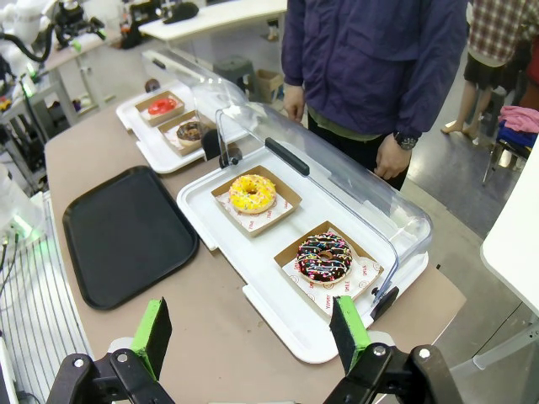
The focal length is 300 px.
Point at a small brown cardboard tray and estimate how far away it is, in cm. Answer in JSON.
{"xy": [253, 223], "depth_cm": 58.8}
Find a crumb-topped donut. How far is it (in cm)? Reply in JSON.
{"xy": [253, 194], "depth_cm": 61.4}
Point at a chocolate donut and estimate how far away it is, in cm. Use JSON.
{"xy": [324, 254], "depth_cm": 49.7}
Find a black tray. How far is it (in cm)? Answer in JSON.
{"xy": [130, 236], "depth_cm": 59.6}
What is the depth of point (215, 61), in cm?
286.9
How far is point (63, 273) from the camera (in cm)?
69.5
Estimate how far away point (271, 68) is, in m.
2.846
